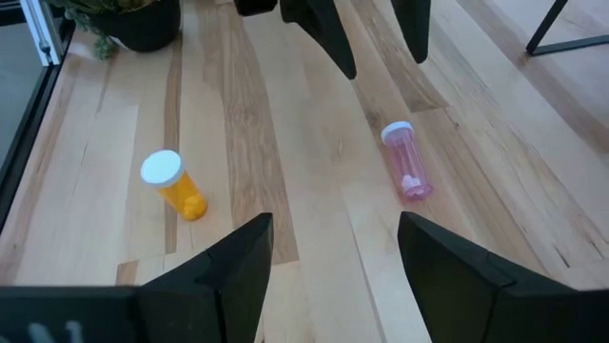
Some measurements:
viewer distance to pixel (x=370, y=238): 23 cm
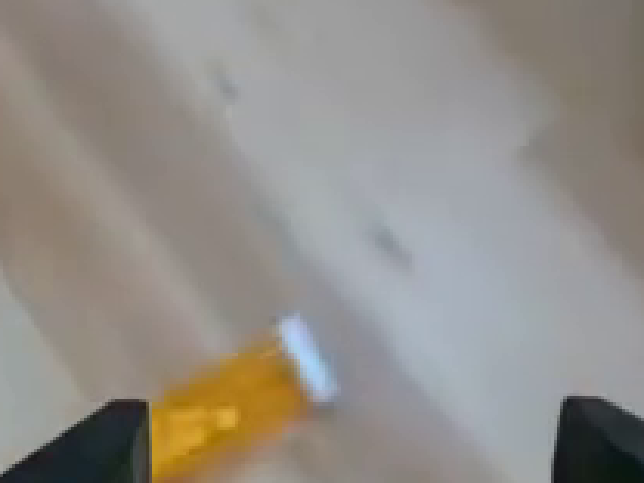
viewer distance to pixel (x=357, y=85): 33 cm
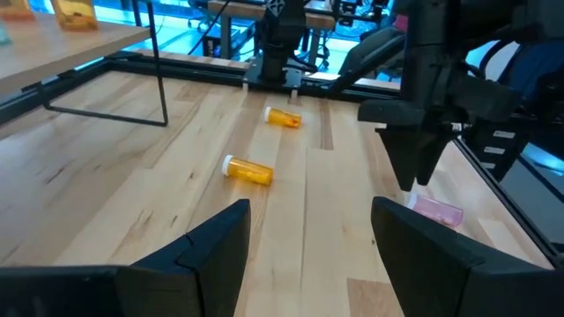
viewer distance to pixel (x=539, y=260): 31 cm
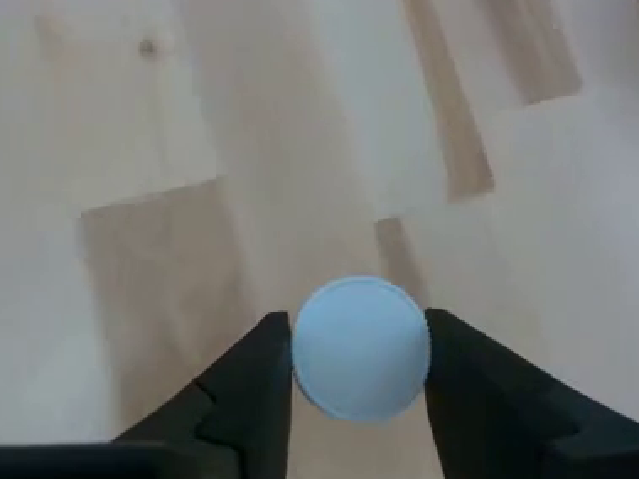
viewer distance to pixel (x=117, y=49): 18 cm
